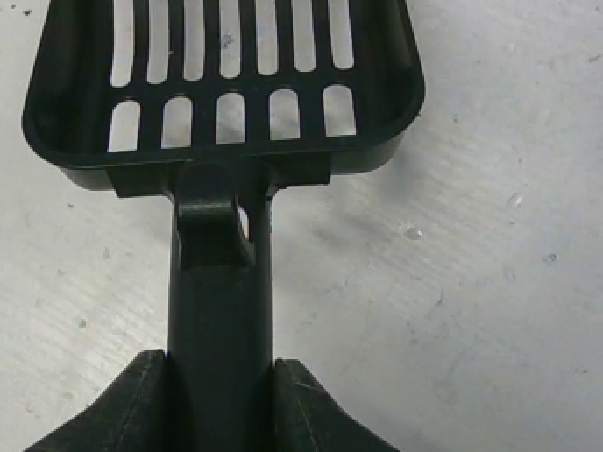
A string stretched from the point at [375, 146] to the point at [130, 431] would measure 9.4 cm.
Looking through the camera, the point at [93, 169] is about 16.3 cm away.
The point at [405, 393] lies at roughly 22.7 cm from the camera.
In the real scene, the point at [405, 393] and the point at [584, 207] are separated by 8.1 cm, point to point.
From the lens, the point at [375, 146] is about 16.5 cm away.
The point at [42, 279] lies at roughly 25.0 cm from the camera.
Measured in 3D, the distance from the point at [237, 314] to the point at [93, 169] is 5.6 cm.
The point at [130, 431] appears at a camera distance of 9.5 cm.
